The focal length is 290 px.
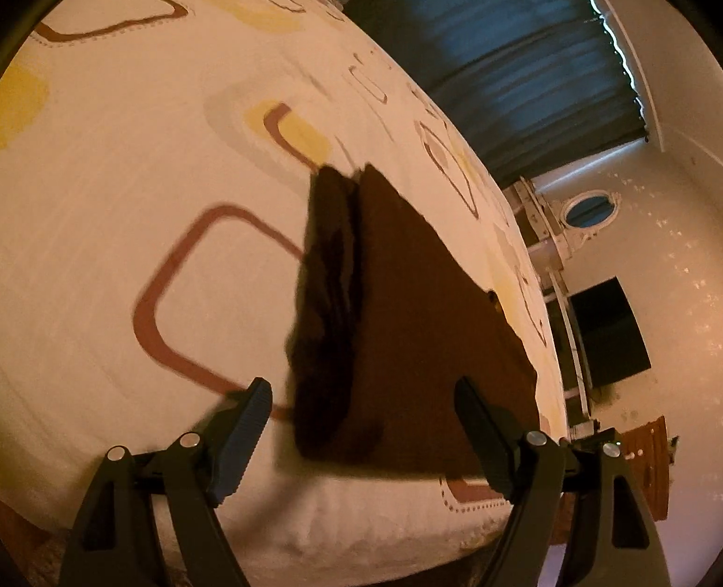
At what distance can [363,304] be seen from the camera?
0.593 ft

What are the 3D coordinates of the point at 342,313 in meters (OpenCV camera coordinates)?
(-0.011, 0.012, 0.171)

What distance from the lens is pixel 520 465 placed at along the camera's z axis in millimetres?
63

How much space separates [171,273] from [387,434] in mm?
143

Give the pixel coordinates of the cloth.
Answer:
[406, 329]

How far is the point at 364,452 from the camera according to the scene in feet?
0.461

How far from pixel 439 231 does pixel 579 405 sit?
1.904 meters

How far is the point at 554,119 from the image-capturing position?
2.151 m

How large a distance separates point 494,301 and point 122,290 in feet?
1.475

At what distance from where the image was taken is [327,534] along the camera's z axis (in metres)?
0.106

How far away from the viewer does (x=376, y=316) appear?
0.597ft

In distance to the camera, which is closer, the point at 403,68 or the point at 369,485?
the point at 369,485

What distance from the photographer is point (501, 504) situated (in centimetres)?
24.0

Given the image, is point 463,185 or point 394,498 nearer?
point 394,498

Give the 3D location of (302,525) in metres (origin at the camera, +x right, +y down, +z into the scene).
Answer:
(-0.028, 0.110, 0.102)

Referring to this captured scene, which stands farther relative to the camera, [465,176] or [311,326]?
[465,176]

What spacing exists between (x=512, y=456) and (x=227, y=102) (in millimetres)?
272

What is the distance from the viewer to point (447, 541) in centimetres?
15.9

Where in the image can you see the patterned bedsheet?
(101, 225)
